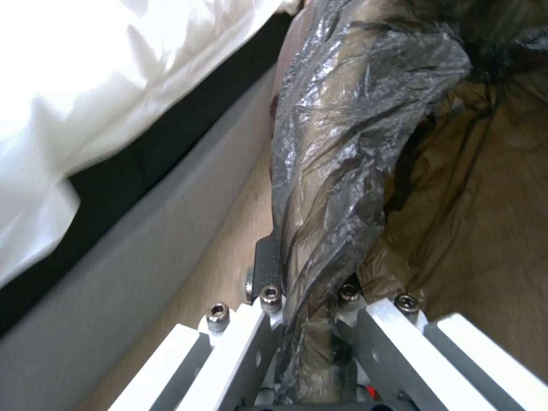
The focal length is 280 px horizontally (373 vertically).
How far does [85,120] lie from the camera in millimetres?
268

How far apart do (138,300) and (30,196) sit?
312 mm

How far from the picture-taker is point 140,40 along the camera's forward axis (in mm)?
310

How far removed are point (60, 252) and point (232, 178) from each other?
39.1cm

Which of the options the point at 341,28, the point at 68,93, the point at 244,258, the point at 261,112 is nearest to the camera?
the point at 341,28

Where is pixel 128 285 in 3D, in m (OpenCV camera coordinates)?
(-0.251, 0.100, 0.478)

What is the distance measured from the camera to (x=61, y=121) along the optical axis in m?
0.241

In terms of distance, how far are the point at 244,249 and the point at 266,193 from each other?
0.520 feet

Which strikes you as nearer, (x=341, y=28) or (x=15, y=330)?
(x=341, y=28)

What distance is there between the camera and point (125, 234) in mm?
452

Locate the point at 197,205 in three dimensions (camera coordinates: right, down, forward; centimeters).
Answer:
(-16.1, -0.3, 59.6)

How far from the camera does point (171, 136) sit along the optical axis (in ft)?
1.672

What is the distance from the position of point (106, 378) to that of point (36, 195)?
0.366 metres

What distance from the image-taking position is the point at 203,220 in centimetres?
62.7

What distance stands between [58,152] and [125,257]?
0.231 m

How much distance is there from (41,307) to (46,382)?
0.334ft

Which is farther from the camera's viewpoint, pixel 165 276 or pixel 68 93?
pixel 165 276

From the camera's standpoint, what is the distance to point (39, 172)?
0.774 feet

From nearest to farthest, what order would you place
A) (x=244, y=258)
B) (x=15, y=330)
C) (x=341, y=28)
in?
(x=341, y=28)
(x=15, y=330)
(x=244, y=258)

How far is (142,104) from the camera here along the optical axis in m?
0.356

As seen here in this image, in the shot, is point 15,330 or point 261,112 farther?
point 261,112

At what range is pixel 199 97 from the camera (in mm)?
549

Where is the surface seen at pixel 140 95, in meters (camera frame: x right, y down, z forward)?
(-0.163, -0.104, 0.339)
